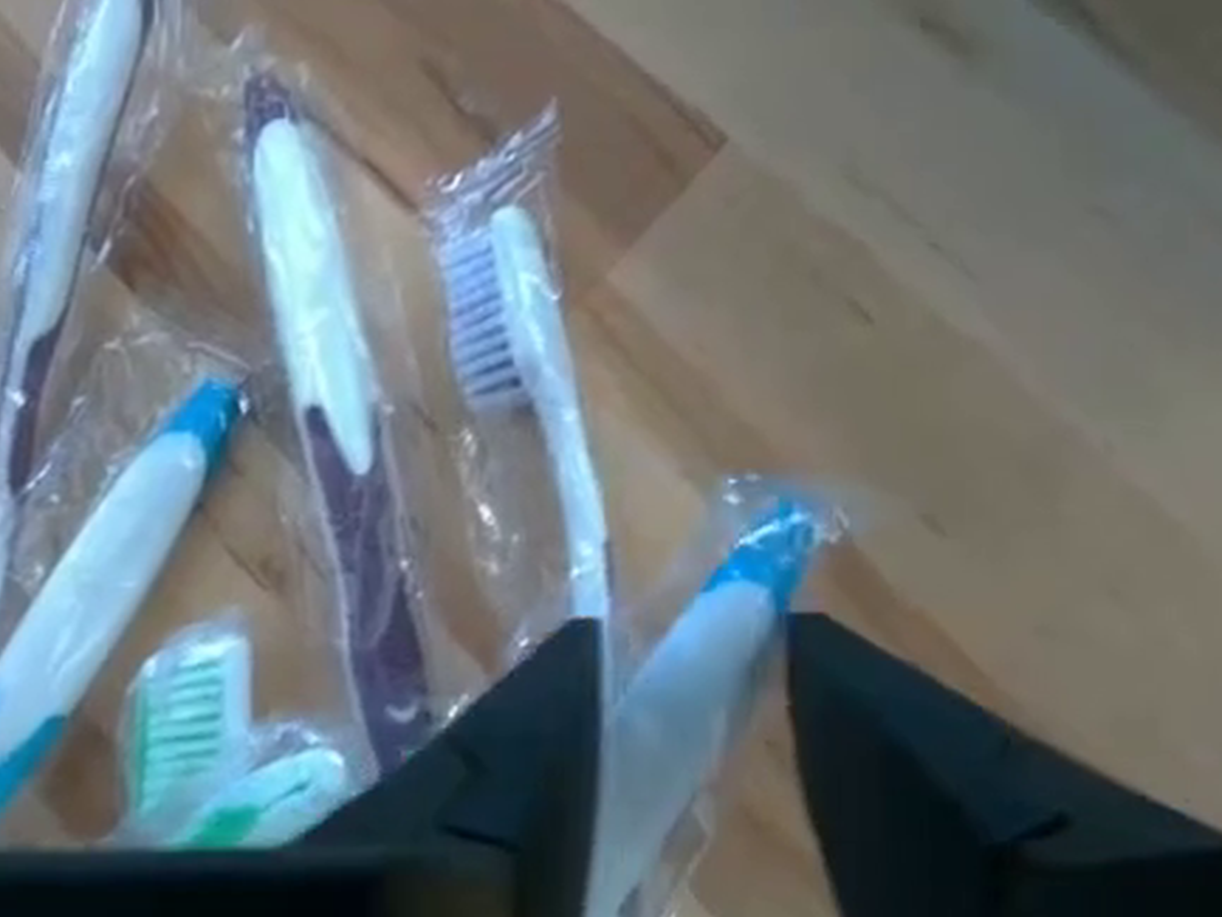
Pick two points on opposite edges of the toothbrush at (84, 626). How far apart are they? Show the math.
Physical span ≈ 1.4 cm
Edges: (37, 597), (114, 645)
Span in pixels = sqrt((114 - 37)^2 + (645 - 597)^2) = 91 px
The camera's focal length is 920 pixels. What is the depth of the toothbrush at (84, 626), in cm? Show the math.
Depth = focal length * physical span / span in pixels = 920 * 1.4 / 91 = 14.2 cm
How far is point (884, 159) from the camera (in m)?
0.130
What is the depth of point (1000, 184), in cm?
12.6
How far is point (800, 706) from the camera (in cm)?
9.7
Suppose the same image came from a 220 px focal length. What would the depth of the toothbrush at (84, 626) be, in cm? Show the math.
Depth = focal length * physical span / span in pixels = 220 * 1.4 / 91 = 3.4 cm
